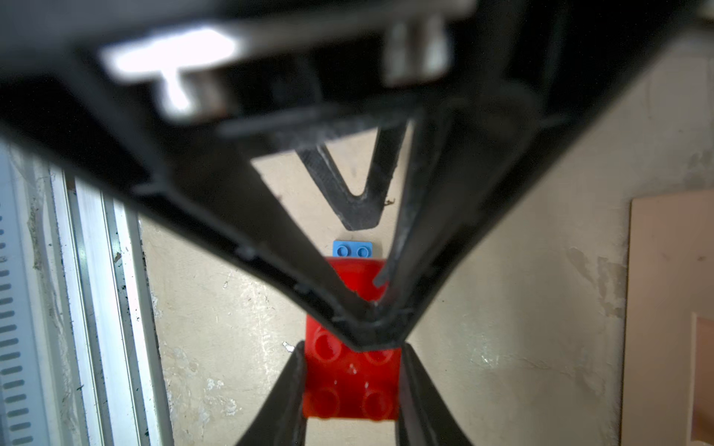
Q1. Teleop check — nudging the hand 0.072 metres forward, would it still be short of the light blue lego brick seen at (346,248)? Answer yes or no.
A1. yes

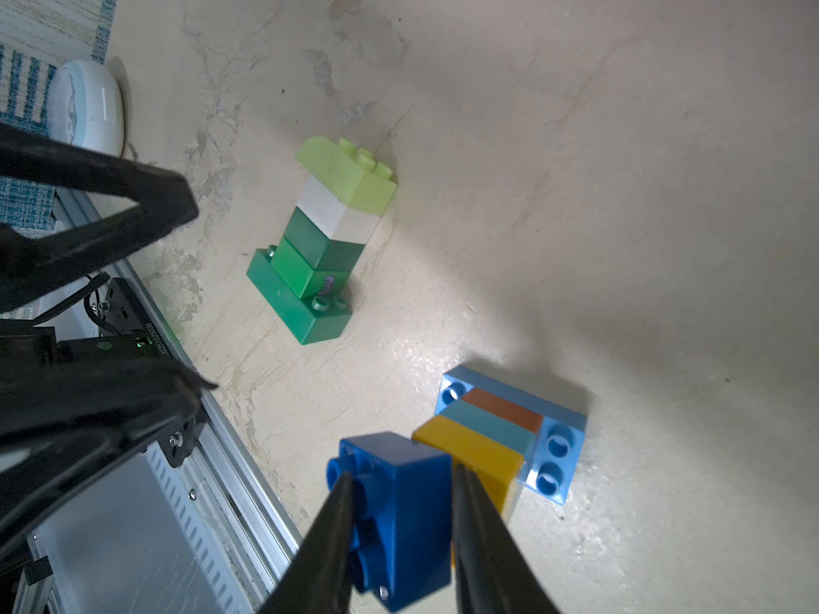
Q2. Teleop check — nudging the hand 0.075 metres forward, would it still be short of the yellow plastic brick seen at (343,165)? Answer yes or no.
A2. yes

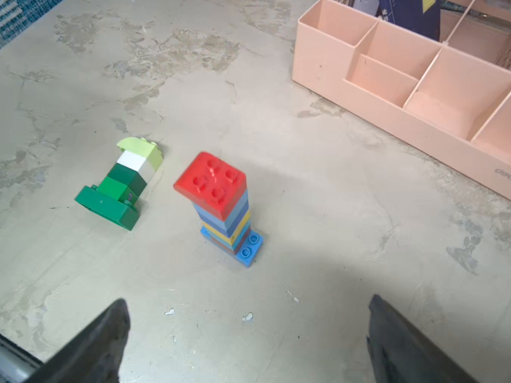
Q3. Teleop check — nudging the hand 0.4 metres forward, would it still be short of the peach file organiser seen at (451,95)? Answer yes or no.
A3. no

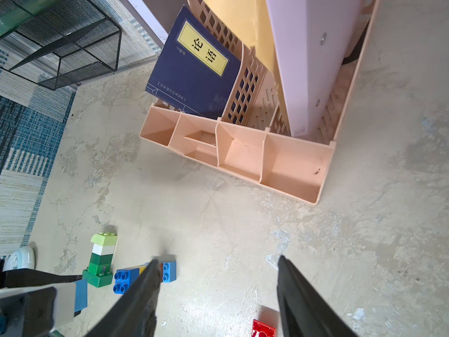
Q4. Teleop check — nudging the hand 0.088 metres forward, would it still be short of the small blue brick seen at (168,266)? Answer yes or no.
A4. yes

